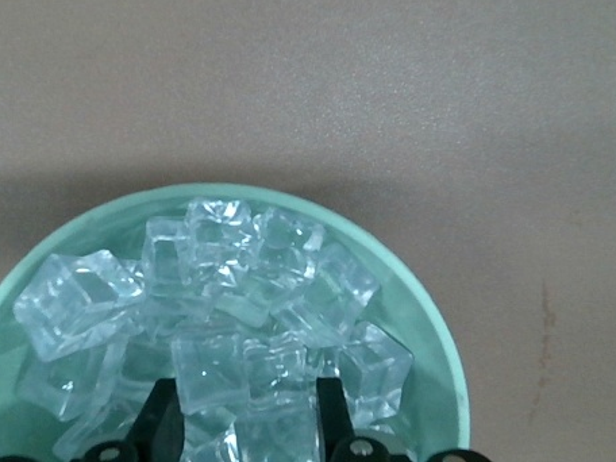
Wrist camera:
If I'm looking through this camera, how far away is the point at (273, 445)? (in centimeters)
The camera is 16.4 centimeters from the point at (273, 445).

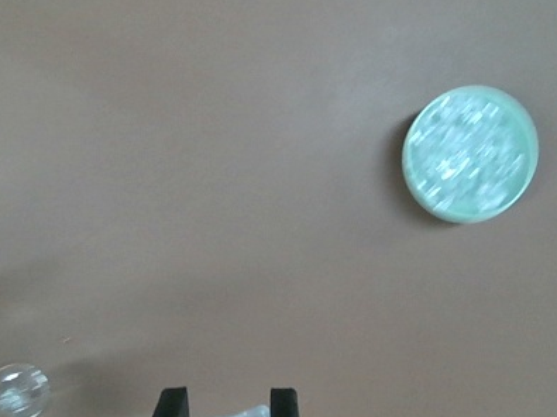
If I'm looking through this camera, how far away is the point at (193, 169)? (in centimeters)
The camera is 61.3 centimeters from the point at (193, 169).

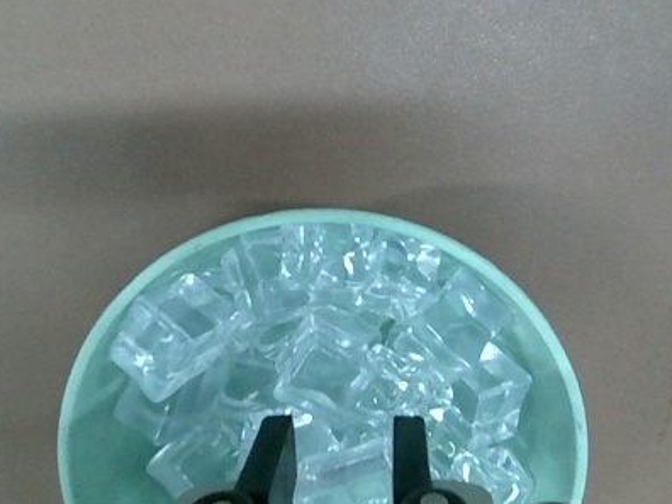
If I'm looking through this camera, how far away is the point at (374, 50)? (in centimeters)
The camera is 19.5 centimeters from the point at (374, 50).

